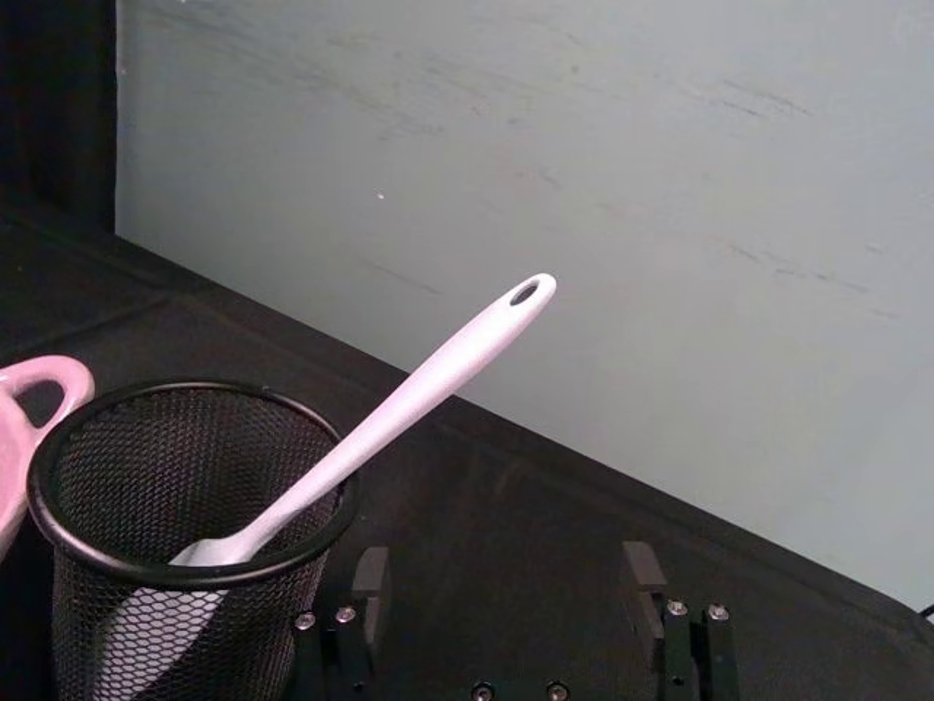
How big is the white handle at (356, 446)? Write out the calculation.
Actual span ~ 12.1 cm
Edges: (249, 539), (553, 278)
Span in the image = sqrt((553 - 249)**2 + (539 - 278)**2) = 401 px
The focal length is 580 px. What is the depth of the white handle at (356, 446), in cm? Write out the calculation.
Depth = focal length * actual span / span in the image = 580 * 12.1 / 401 = 17.5 cm
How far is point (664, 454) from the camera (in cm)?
74.2
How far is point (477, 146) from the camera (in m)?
0.675
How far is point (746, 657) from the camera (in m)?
0.314
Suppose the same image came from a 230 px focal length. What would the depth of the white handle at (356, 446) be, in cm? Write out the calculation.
Depth = focal length * actual span / span in the image = 230 * 12.1 / 401 = 6.9 cm
